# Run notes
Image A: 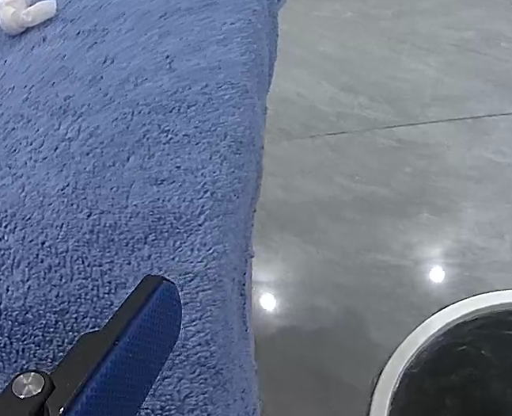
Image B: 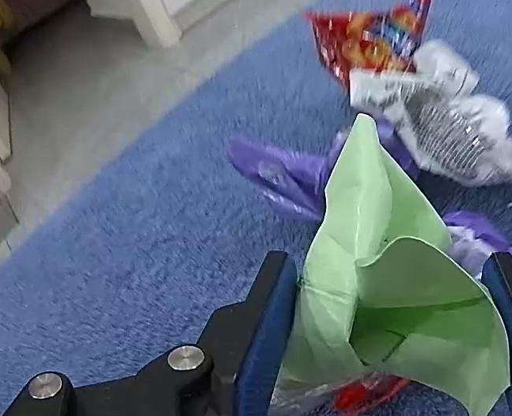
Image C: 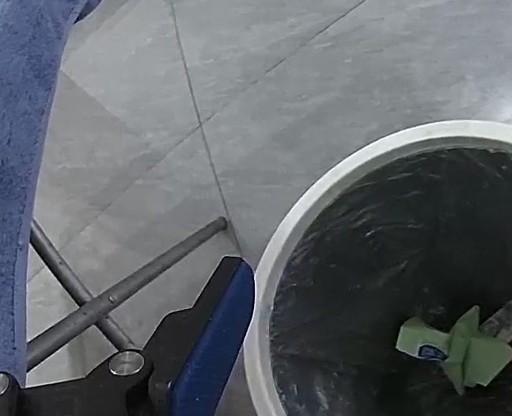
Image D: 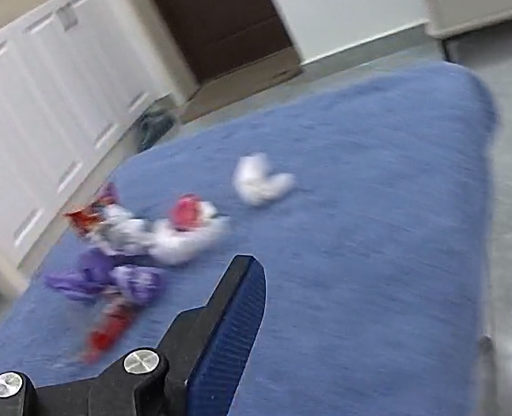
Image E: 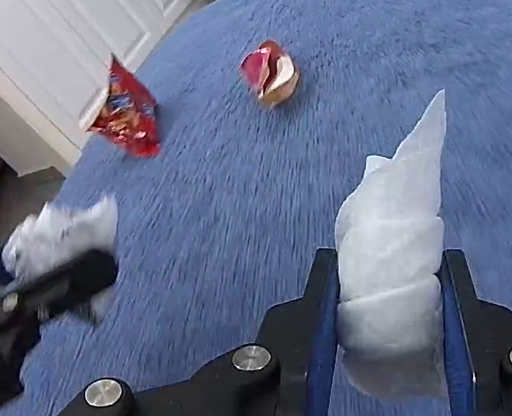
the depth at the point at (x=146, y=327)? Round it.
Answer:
0.28 metres
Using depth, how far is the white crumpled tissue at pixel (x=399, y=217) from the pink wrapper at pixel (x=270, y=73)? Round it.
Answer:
0.23 metres
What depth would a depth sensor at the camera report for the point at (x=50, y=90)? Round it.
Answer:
1.81 metres
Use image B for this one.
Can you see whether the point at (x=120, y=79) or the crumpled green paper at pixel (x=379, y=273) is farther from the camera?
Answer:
The point at (x=120, y=79)
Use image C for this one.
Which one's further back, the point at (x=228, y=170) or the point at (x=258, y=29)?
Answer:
The point at (x=258, y=29)
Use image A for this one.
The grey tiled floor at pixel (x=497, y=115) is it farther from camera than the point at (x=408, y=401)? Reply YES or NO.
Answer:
YES
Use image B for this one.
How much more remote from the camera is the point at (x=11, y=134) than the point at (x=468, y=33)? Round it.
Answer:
1.61 metres
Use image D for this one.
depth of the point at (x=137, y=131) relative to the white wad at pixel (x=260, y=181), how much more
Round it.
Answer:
2.23 metres
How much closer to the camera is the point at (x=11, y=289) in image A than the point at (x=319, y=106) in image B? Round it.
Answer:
0.13 metres
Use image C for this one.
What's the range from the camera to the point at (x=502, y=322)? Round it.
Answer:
0.38 metres
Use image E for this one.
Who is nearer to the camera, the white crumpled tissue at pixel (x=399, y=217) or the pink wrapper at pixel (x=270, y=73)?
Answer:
The white crumpled tissue
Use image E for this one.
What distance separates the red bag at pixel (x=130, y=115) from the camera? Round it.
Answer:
0.42 metres
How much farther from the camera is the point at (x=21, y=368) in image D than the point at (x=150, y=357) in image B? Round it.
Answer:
0.25 metres
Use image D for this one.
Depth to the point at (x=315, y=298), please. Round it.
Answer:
0.34 metres
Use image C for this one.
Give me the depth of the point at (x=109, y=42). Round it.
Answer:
1.42 metres
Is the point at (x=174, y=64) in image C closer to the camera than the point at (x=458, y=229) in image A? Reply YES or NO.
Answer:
NO
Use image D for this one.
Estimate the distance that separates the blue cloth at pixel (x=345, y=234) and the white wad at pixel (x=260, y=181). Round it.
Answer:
0.12 metres
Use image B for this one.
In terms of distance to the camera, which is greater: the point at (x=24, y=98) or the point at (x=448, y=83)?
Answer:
The point at (x=24, y=98)
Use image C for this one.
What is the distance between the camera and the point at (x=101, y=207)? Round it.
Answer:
1.00 metres
